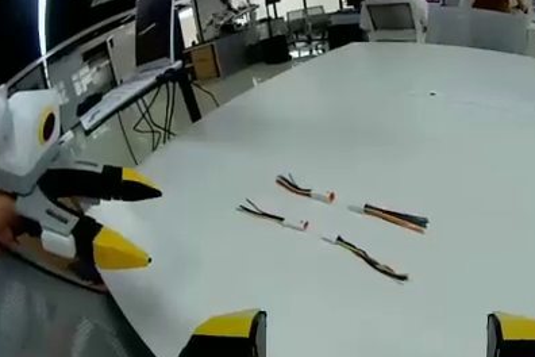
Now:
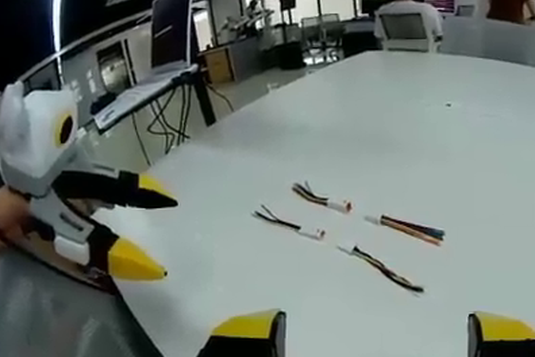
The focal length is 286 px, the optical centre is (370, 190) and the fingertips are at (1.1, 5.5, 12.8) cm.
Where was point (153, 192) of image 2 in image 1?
[136, 183]
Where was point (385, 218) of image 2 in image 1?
[369, 207]
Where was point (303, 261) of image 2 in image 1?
[287, 253]
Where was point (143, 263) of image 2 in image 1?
[127, 250]
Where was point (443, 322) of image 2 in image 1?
[431, 312]
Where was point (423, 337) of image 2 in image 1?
[409, 326]
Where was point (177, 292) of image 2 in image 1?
[164, 289]
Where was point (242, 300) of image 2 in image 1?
[227, 294]
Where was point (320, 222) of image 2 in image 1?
[304, 213]
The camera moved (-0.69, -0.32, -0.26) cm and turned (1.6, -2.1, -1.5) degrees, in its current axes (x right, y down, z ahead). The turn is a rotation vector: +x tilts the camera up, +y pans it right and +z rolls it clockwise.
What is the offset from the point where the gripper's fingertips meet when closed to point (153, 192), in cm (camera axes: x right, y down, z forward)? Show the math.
In image 1: (136, 183)
Lens distortion: too large to triangulate
Depth ≈ 21.8 cm
Right of the camera ≈ -21.1 cm
Down from the camera ≈ 0.2 cm
From the fingertips = (right, down, depth) - fingertips = (-21.1, 0.2, 21.8) - (1.1, 5.5, 12.8) = (-22.2, -5.3, 9.0) cm
Would the fingertips close on that exact spot? no
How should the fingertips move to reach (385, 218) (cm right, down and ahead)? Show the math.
In image 1: (369, 207)
Lens distortion: small
With the camera's turn undone = (369, 207) rotated by (-1.6, 2.1, 1.5) degrees = (379, 215)
Parallax in x = 379 - 385 = -6 px, too small to triangulate
Depth ≈ 29.7 cm
Right of the camera = (x - centre x) × depth / focal length = (385 - 370) × 29.7 / 286 = 1.6 cm
Down from the camera = (y - centre y) × depth / focal length = (218 - 190) × 29.7 / 286 = 2.9 cm
From the fingertips = (right, down, depth) - fingertips = (1.6, 2.9, 29.7) - (1.1, 5.5, 12.8) = (0.5, -2.6, 16.9) cm
Would the fingertips close on that exact spot? no
